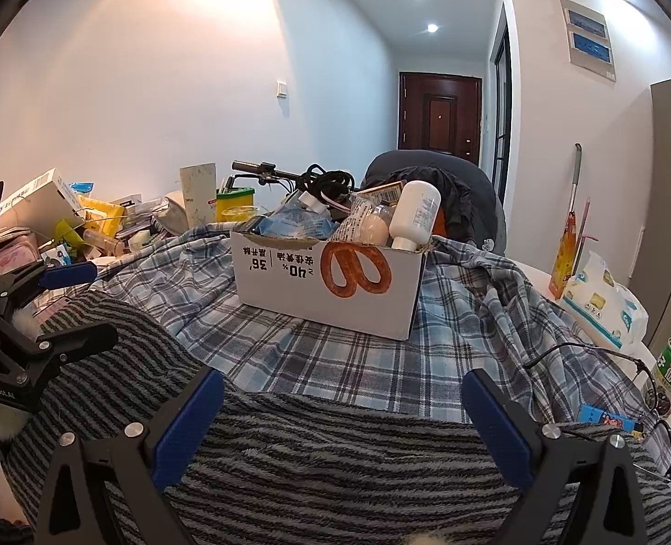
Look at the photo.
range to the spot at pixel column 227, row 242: 50.2 centimeters
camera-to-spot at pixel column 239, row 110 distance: 109.1 centimeters
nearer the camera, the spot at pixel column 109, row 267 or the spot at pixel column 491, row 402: the spot at pixel column 491, row 402
